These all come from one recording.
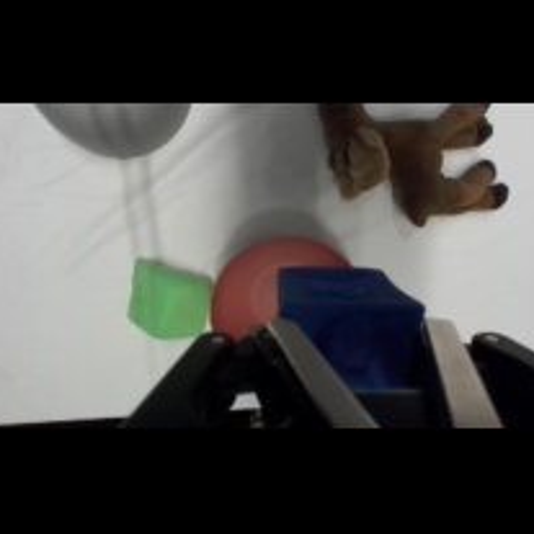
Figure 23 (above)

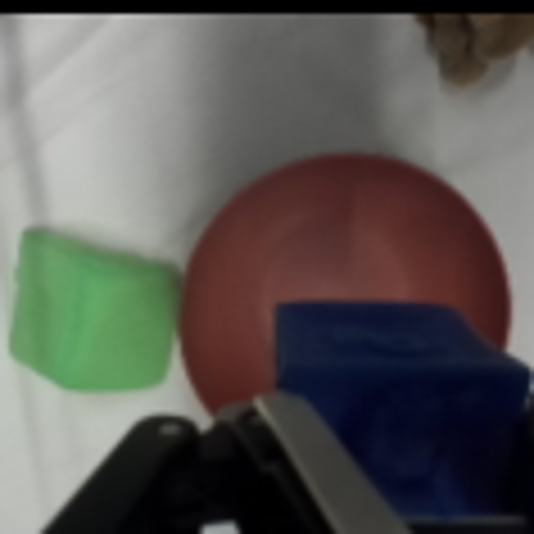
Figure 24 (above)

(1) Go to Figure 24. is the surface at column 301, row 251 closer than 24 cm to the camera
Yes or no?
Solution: no
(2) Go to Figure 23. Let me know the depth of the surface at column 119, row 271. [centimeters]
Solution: around 39.7 cm
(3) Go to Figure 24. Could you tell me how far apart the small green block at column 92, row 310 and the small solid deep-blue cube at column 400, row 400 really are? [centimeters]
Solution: around 22.1 cm
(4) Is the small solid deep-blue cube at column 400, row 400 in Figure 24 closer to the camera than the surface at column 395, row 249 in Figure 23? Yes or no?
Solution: yes
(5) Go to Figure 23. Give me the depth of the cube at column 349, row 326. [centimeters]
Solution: around 11.8 cm
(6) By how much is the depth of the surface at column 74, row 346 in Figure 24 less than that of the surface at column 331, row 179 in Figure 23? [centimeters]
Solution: 7.3 cm
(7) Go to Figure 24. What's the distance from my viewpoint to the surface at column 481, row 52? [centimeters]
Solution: around 28.9 cm
